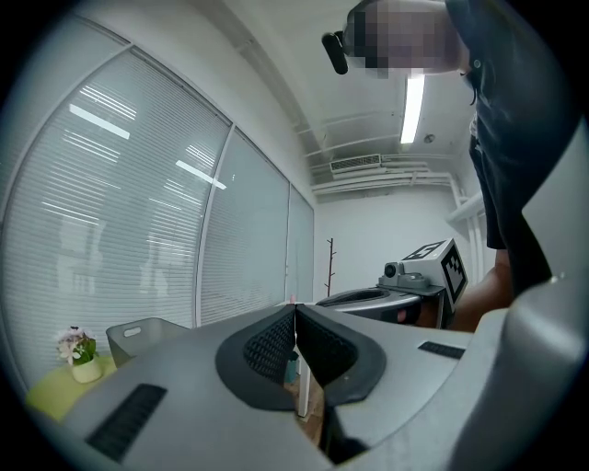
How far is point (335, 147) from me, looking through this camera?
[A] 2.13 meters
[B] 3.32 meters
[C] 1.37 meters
[A]
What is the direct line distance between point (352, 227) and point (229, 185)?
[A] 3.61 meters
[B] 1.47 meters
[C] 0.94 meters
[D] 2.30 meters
[D]
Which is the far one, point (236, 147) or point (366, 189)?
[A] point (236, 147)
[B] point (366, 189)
[B]
